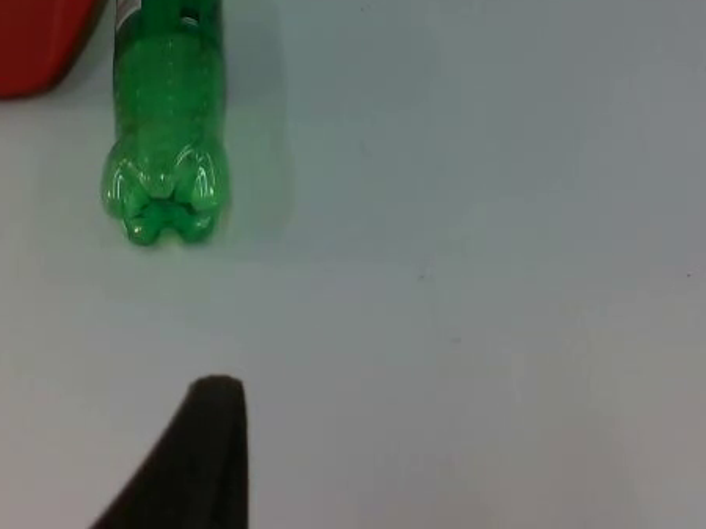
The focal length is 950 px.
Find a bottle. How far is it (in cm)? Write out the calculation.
Location: (165, 182)
Opposite edges: (113, 72), (223, 72)
Size in the image = 223 − 113 = 110 px
Real size ≈ 5.7 cm
Depth = focal length × real size ÷ size in the image = 950 × 5.7 ÷ 110 = 49.2 cm
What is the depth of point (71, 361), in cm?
44.1
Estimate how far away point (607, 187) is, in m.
0.494
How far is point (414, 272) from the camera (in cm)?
46.5
